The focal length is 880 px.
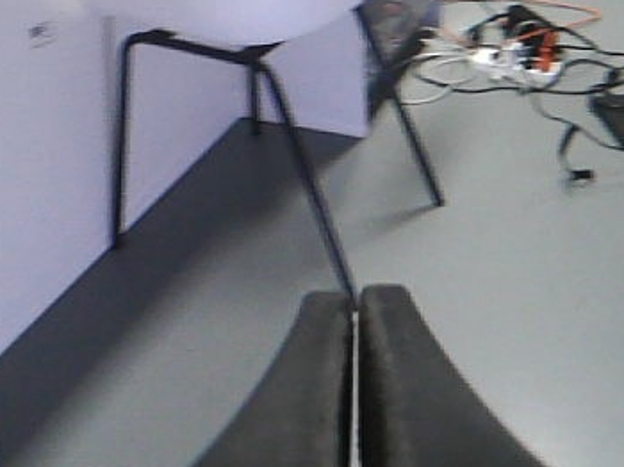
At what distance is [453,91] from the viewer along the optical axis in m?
2.13

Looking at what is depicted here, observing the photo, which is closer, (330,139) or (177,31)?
(177,31)

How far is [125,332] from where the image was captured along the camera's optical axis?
153.5 centimetres

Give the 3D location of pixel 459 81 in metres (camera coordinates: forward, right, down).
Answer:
(2.168, 0.367, -0.379)

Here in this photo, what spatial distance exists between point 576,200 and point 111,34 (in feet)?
3.10

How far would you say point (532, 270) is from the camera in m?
1.59

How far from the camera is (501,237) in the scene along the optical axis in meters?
1.67

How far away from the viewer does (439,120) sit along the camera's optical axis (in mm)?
2026

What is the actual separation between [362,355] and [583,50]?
7.622ft

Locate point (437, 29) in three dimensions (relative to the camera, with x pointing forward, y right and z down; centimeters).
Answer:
(241.5, 35.1, -56.9)

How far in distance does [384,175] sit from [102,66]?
630mm

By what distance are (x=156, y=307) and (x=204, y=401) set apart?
0.26 metres

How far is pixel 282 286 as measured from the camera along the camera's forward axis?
159.4cm

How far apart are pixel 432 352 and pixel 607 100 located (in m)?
2.06

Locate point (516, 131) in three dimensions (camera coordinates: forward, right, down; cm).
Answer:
(196.6, 46.1, -23.0)

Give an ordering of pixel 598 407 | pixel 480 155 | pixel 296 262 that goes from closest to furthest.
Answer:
1. pixel 598 407
2. pixel 296 262
3. pixel 480 155

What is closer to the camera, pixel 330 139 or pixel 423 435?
pixel 423 435

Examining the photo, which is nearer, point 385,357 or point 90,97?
point 385,357

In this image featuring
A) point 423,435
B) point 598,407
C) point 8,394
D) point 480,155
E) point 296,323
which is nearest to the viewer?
point 423,435

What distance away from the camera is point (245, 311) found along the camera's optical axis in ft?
5.09

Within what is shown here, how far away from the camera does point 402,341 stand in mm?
103

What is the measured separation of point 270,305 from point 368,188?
1.290 feet

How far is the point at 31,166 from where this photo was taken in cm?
146.4
